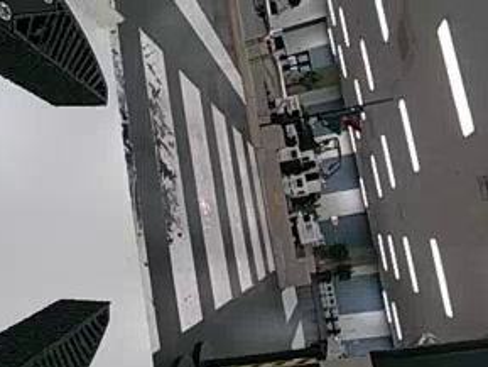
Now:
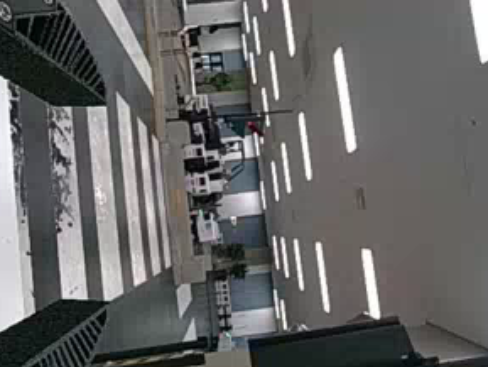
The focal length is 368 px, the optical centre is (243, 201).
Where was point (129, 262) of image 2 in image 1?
[235, 269]
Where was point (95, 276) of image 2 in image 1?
[205, 283]
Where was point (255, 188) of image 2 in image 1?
[355, 185]
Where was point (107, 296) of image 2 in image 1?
[217, 302]
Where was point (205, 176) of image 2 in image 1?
[301, 177]
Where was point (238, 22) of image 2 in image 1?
[323, 17]
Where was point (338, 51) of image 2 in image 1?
[443, 25]
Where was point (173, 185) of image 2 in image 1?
[271, 189]
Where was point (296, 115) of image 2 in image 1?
[396, 103]
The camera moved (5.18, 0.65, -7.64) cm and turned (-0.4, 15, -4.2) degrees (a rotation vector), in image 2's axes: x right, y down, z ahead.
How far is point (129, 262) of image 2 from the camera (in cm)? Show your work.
In image 1: (235, 269)
Lens distortion: small
Without the rotation = (235, 269) rotated by (0.4, -15, 4.2) degrees = (131, 265)
Shift in y = 265 − 262 = 3 px, too small to triangulate
Estimated depth ≈ 394.5 cm
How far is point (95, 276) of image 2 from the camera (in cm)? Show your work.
In image 1: (205, 283)
Lens distortion: small
Without the rotation = (205, 283) rotated by (0.4, -15, 4.2) degrees = (96, 279)
Shift in y = 279 − 276 = 3 px, too small to triangulate
Estimated depth ≈ 298.8 cm
